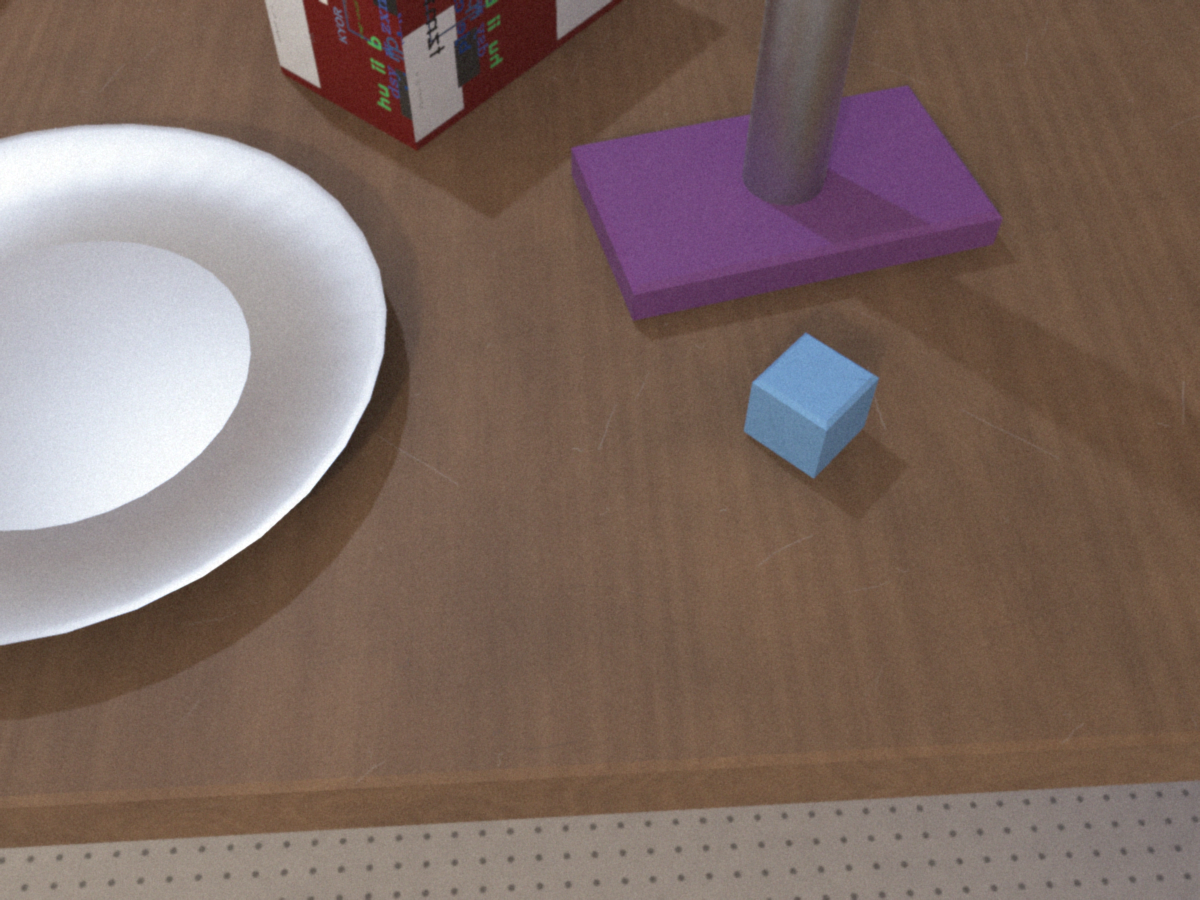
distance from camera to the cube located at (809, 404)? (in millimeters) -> about 314 millimeters
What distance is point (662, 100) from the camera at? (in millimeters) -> about 426 millimeters
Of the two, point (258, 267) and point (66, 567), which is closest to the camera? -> point (66, 567)
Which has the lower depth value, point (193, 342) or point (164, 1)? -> point (193, 342)
